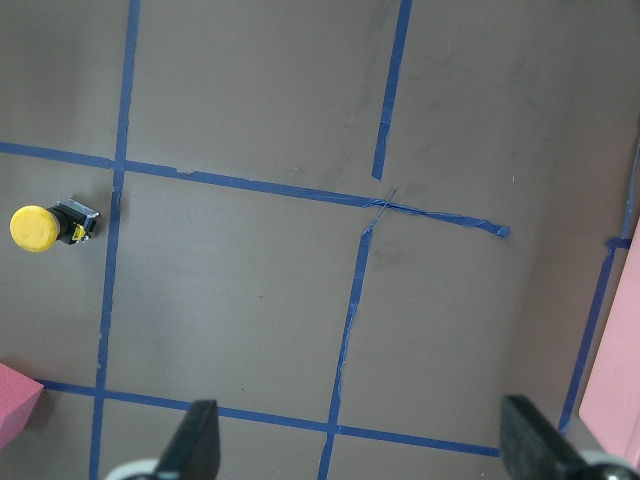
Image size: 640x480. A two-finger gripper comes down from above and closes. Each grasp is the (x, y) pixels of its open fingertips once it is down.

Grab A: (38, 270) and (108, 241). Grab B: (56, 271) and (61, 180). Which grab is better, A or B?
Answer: B

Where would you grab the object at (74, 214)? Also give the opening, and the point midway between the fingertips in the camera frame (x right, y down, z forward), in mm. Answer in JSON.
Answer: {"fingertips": [[45, 191], [66, 257]], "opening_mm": 60, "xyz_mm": [-233, -15, 406]}

